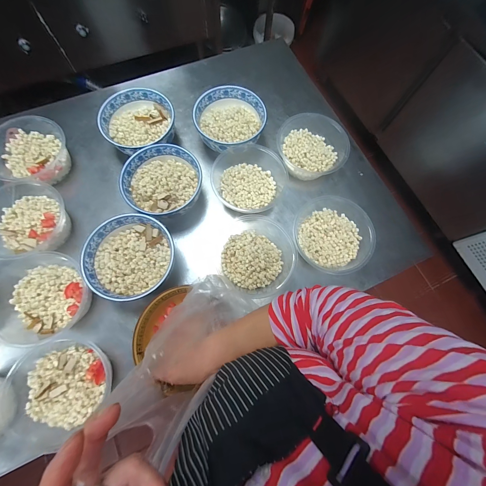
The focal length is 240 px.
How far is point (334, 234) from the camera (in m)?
0.497
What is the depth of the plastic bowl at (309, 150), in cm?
58.9
